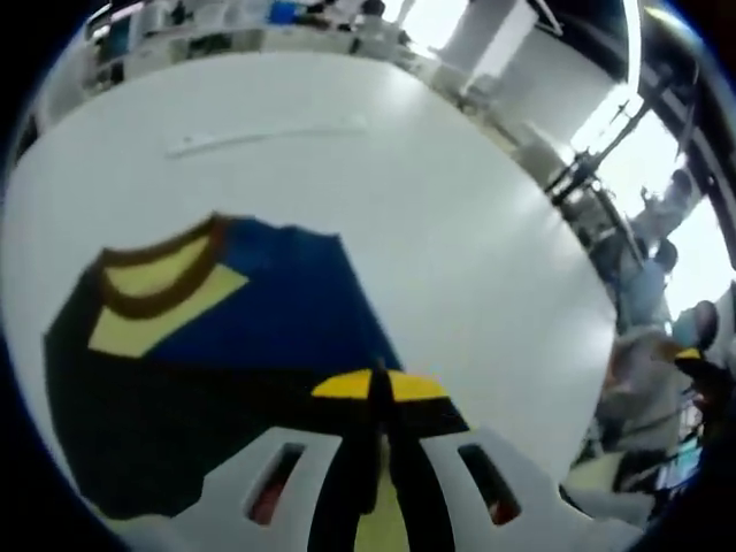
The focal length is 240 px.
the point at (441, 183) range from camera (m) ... 0.321
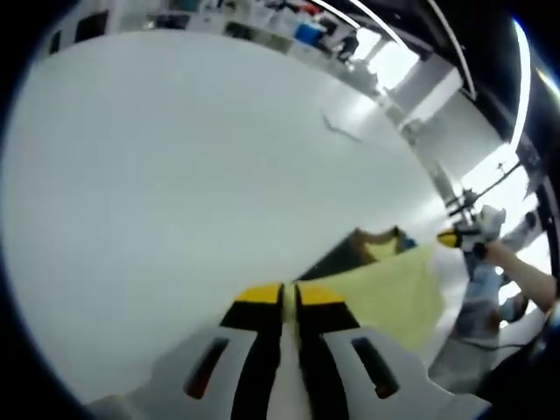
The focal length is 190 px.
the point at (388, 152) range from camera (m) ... 0.525
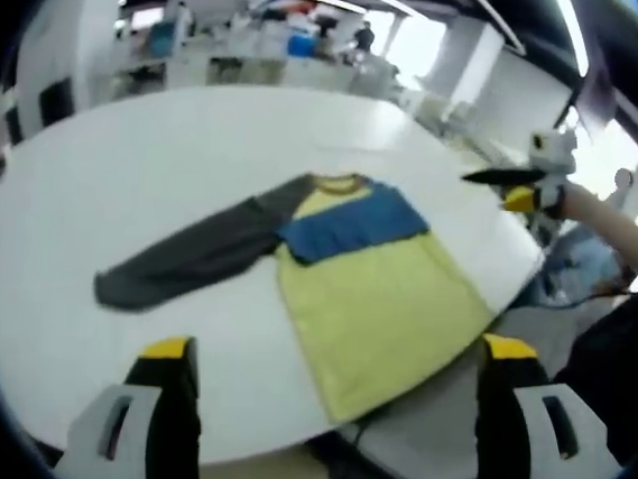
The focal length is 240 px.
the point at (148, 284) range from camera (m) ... 0.269
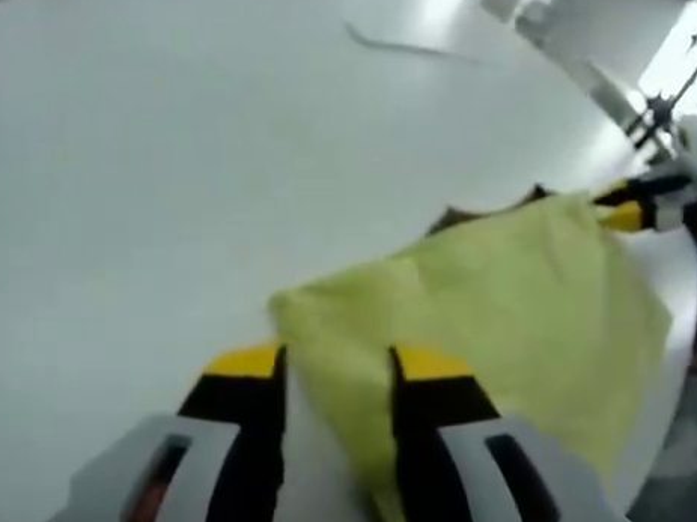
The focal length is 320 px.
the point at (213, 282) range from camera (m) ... 0.144
